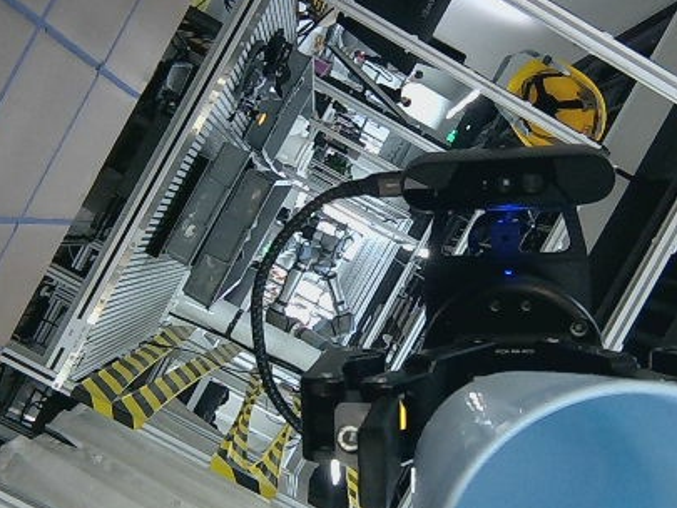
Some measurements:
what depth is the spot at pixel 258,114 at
2.28 m.
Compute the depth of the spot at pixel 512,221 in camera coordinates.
0.32 m.
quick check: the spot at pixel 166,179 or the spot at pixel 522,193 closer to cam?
The spot at pixel 522,193.
